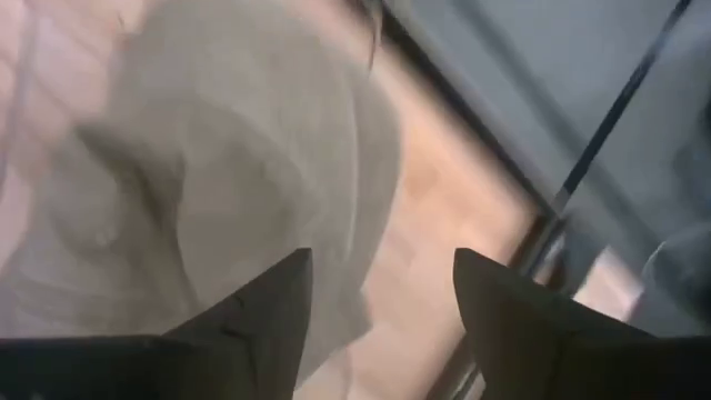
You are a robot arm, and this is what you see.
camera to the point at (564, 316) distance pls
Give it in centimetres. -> Around 6.5 cm.
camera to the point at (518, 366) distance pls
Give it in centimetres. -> Around 7.3 cm.
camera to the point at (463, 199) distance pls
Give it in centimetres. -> Around 36.9 cm.
